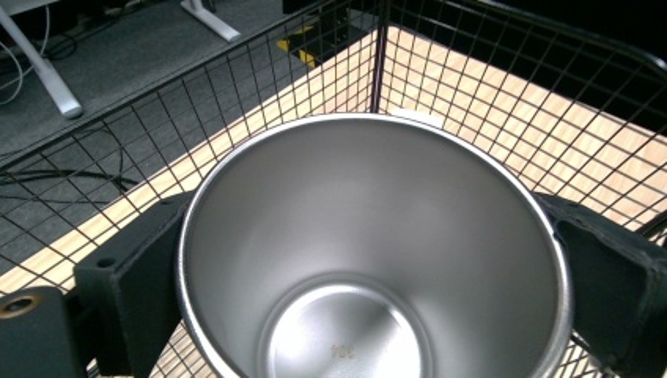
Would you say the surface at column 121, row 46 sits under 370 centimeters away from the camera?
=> Yep
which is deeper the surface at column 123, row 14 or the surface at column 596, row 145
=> The surface at column 123, row 14, by depth.
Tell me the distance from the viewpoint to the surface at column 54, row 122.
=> It's roughly 132 centimeters from the lens.
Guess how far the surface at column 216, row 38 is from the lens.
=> Roughly 164 centimeters from the viewpoint.
